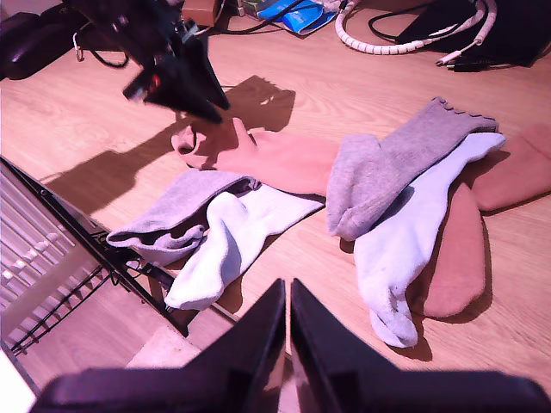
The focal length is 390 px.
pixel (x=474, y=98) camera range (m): 0.45
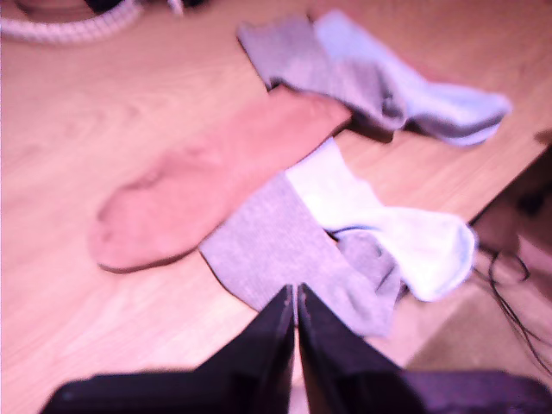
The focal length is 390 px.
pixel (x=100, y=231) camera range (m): 0.31
